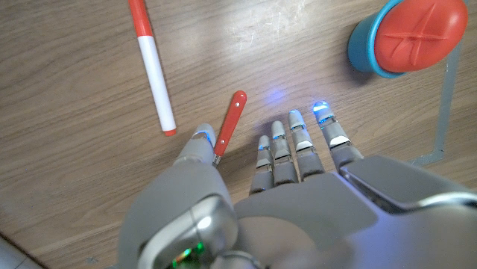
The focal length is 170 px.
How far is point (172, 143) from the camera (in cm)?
22.8
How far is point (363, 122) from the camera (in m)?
0.249
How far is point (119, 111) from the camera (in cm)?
20.9
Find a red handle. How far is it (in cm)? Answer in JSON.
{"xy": [239, 99], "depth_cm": 20.8}
